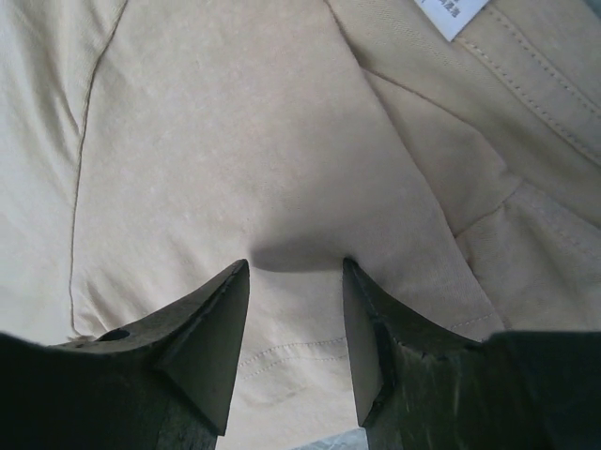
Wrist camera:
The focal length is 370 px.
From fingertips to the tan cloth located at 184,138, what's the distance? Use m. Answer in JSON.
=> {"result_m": 0.068}
